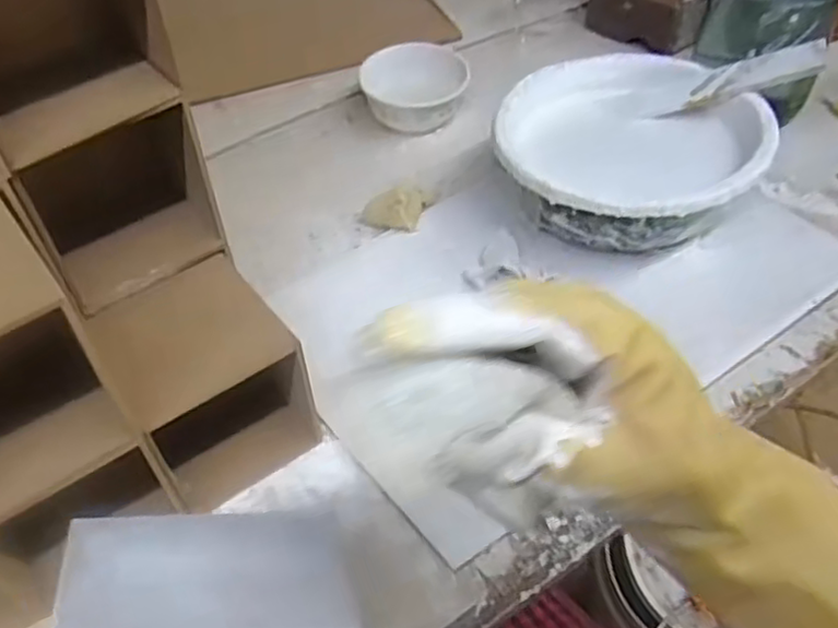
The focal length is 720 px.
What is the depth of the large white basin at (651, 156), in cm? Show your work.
Edges: (492, 145), (779, 145)
Actual size ≈ 25.1 cm
Size in pixels = 779 - 492 = 287 px
Distance from the camera = focal length * actual size / size in pixels = 720 * 25.1 / 287 = 63.0 cm
